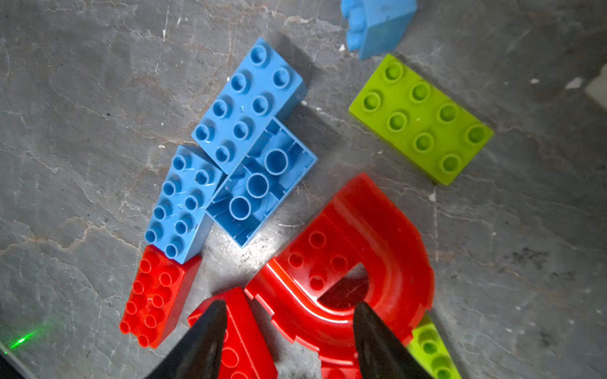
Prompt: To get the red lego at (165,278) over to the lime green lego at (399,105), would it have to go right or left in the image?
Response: right

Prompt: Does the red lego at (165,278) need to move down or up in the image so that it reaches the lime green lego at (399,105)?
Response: up

